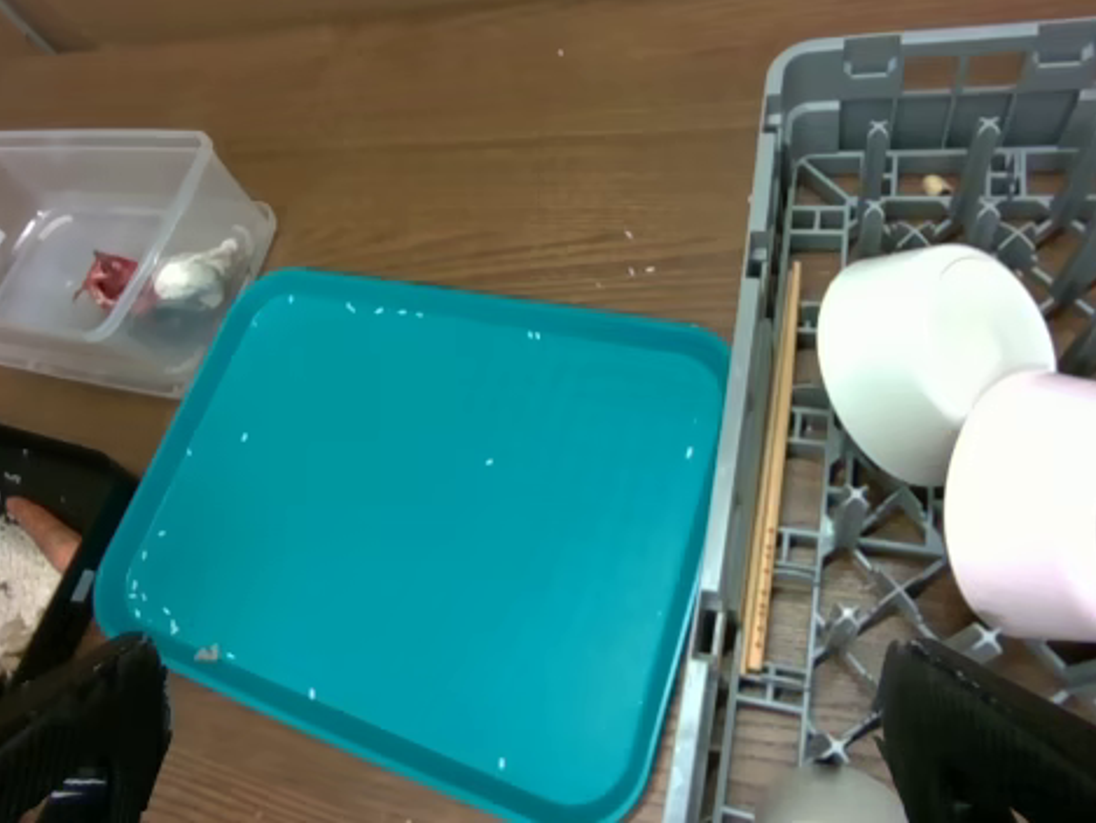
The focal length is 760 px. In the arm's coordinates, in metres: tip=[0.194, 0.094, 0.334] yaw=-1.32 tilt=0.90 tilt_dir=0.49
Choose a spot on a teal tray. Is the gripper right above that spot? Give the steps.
Teal tray: pixel (403, 557)
Spot straight below the gripper: (698, 728)
Gap right in the picture ≈ -0.185 m
Gap up in the picture ≈ 0.103 m
Picture right, in the arm's axes = (cos(yaw), sin(yaw)) = (cos(-1.32), sin(-1.32)) = (0.248, -0.969)
Picture up, in the arm's axes = (-sin(yaw), cos(yaw)) = (0.969, 0.248)
Move = gap right × picture right + gap up × picture up = -0.185 × (0.248, -0.969) + 0.103 × (0.969, 0.248) = (0.054, 0.205) m
Goal = tip + move = (0.194, 0.094) + (0.054, 0.205) = (0.248, 0.299) m
Distance to move = √(0.054² + 0.205²) = 0.212 m
Lined up (within 0.02 m)? 0.212 ≥ 0.02, so no
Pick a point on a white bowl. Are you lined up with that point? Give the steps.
White bowl: pixel (933, 328)
Spot straight below the gripper: (698, 728)
Gap right in the picture ≈ 0.117 m
Gap up in the picture ≈ 0.157 m
Picture right, in the arm's axes = (cos(yaw), sin(yaw)) = (cos(-1.32), sin(-1.32)) = (0.248, -0.969)
Picture up, in the arm's axes = (-sin(yaw), cos(yaw)) = (0.969, 0.248)
Move = gap right × picture right + gap up × picture up = 0.117 × (0.248, -0.969) + 0.157 × (0.969, 0.248) = (0.181, -0.074) m
Goal = tip + move = (0.194, 0.094) + (0.181, -0.074) = (0.375, 0.020) m
Distance to move = √(0.181² + (-0.074)²) = 0.196 m
Lined up (within 0.02 m)? 0.196 ≥ 0.02, so no
